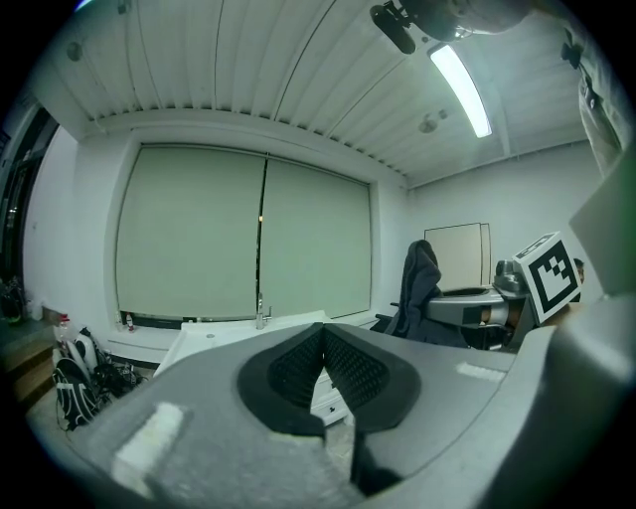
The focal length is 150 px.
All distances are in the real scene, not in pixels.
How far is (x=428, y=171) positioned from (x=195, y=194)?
3516 millimetres

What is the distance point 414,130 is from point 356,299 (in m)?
2.426

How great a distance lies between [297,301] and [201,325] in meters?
1.117

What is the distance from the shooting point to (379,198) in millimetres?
2218

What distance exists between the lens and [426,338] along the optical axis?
0.138 metres

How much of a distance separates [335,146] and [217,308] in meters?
2.444

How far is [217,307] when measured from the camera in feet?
4.336

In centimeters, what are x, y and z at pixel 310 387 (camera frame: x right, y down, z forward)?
(-0.6, 9.1, 8.0)

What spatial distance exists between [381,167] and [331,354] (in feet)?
9.101

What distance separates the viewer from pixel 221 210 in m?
1.389

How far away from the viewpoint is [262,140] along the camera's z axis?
144.7 centimetres

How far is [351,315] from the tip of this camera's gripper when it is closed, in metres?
2.164

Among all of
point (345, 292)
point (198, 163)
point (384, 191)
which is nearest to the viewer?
point (198, 163)

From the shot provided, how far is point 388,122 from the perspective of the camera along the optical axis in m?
1.358

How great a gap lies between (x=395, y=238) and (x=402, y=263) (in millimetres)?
489

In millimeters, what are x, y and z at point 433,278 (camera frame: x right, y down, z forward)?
(135, 33, 151)

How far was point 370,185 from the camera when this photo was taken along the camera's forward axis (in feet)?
7.751

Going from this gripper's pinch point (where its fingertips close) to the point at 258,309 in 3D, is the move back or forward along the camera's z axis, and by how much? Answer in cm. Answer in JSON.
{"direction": "forward", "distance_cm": 68.3}

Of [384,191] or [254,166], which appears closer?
[254,166]

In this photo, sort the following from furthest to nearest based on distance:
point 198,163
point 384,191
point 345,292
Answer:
point 384,191
point 345,292
point 198,163

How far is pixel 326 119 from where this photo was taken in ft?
4.681

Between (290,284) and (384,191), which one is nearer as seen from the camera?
(290,284)

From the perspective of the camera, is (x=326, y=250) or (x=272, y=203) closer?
(x=272, y=203)

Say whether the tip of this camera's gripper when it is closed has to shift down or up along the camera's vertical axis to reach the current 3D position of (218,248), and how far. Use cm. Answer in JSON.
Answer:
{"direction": "up", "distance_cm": 8.5}

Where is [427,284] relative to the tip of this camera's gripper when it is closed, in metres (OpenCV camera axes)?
(0.120, -0.013, 0.043)

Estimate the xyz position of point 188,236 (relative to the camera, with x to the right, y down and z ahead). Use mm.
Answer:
(-1323, -151, 1228)

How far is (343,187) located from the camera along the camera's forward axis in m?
2.130
